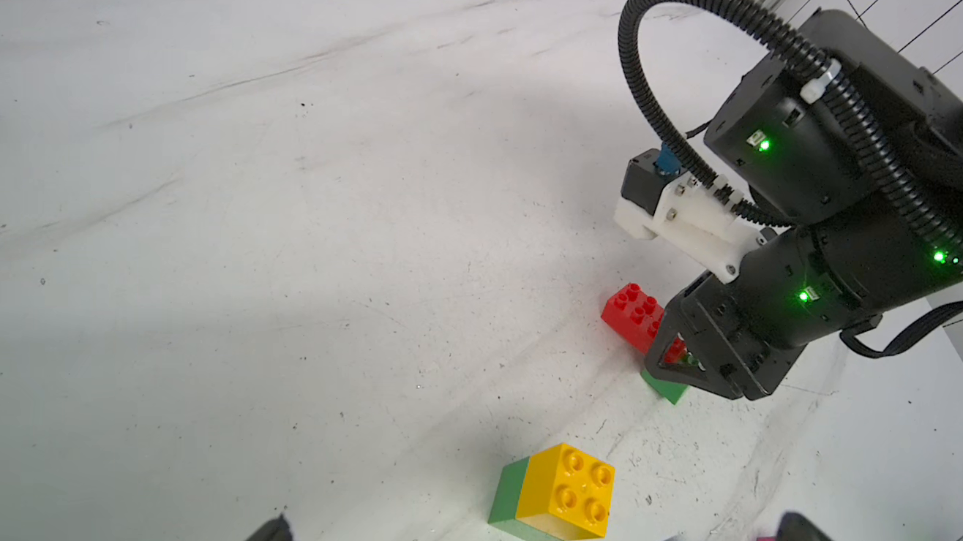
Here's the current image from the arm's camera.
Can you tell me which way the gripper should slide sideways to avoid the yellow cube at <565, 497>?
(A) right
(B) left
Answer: B
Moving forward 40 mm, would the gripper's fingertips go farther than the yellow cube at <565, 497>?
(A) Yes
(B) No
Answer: B
